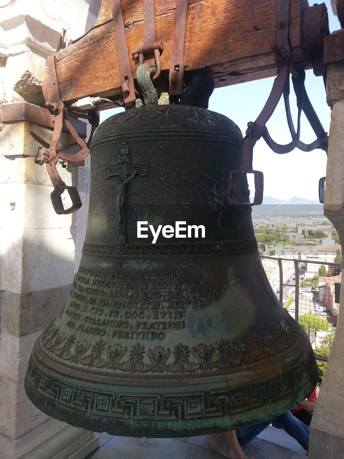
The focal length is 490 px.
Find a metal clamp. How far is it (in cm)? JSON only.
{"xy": [54, 142], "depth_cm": 195.5}
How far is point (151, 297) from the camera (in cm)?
146.5
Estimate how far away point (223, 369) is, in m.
1.384
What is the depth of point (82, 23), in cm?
233.9
